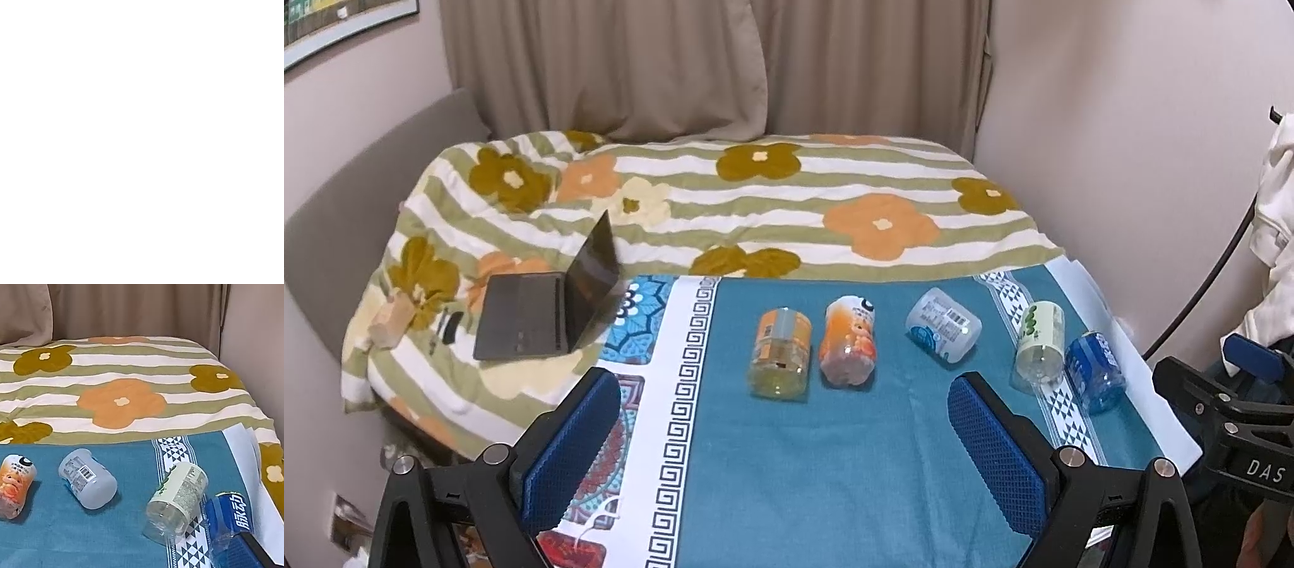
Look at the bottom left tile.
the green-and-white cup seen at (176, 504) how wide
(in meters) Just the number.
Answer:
0.066
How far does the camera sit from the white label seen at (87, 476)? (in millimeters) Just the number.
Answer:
394
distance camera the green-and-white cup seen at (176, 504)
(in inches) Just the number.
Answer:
13.8
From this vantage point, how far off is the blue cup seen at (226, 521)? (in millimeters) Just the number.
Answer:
330
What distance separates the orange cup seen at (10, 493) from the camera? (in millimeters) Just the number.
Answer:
385
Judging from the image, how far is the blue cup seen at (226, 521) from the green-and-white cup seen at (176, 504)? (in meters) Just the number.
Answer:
0.069
